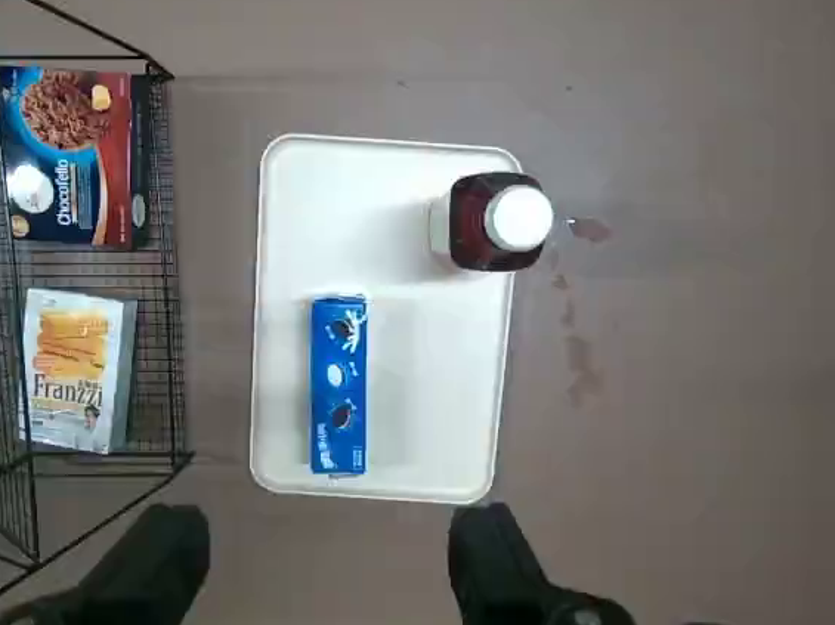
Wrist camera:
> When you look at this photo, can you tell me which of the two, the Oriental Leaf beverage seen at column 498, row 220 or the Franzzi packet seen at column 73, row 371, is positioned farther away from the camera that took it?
Franzzi packet
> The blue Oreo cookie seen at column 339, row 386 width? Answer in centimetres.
5.3
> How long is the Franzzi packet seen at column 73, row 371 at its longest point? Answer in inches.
6.2
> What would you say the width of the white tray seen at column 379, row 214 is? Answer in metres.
0.265
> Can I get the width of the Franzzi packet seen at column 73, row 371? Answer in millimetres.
101
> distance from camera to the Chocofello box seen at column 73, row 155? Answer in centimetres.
52.5
